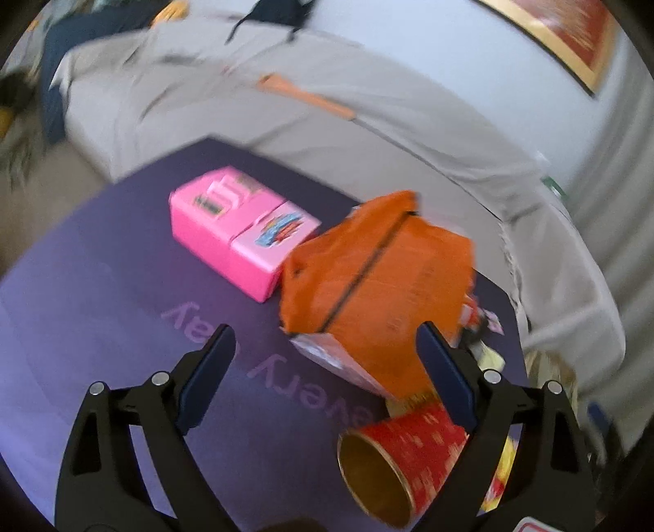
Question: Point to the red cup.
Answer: (404, 446)

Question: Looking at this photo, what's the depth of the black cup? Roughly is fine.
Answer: I can't find the black cup in this picture.

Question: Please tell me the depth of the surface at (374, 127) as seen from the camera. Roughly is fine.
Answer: 78cm.

